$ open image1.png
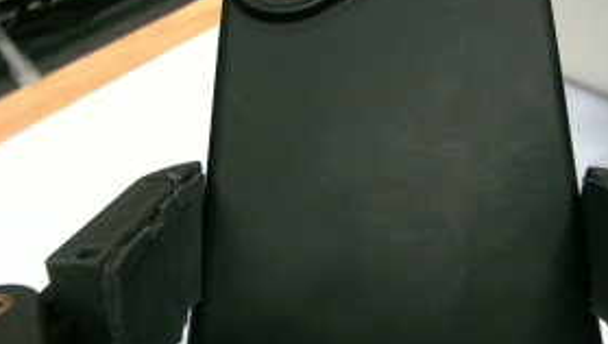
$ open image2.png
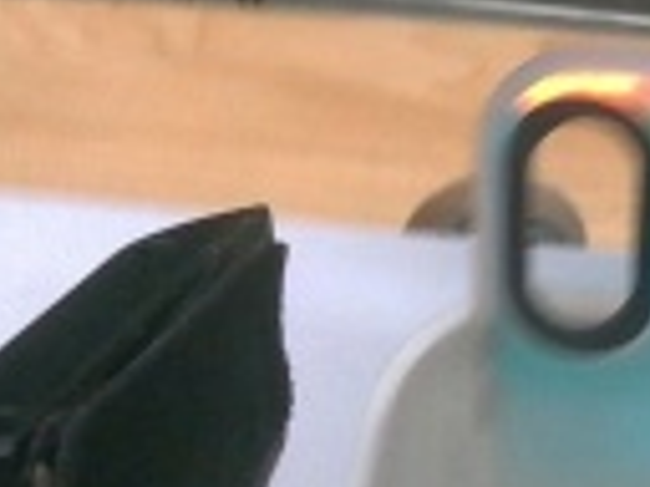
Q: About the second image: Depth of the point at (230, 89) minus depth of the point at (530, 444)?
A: About 0.21 m.
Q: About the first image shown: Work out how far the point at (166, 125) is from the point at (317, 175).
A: The distance is about 0.28 m.
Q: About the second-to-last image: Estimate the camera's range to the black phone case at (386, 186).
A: I'd say 0.08 m.
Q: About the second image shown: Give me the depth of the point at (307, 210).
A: Looks like 0.31 m.
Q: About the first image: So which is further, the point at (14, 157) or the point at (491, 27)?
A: The point at (14, 157), I'd say.
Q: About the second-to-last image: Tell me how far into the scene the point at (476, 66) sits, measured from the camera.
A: 0.09 m, roughly.
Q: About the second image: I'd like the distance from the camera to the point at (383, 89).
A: Somewhere near 0.34 m.
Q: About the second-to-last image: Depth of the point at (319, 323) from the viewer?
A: I'd estimate 0.08 m.
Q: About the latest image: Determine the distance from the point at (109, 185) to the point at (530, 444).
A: Best guess: 0.21 m.
